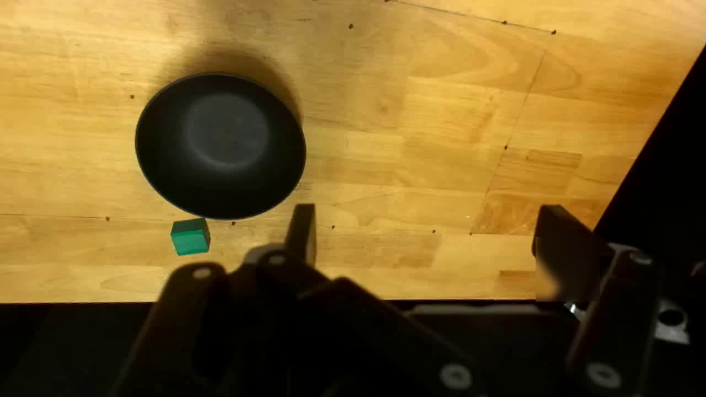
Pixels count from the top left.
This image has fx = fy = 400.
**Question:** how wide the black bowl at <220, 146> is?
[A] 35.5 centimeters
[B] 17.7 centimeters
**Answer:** B

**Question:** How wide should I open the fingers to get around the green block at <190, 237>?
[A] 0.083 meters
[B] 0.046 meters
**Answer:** B

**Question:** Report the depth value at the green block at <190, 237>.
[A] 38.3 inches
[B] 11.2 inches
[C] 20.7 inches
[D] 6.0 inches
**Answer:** C

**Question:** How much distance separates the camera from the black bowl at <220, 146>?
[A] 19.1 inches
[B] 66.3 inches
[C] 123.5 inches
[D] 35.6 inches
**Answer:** A

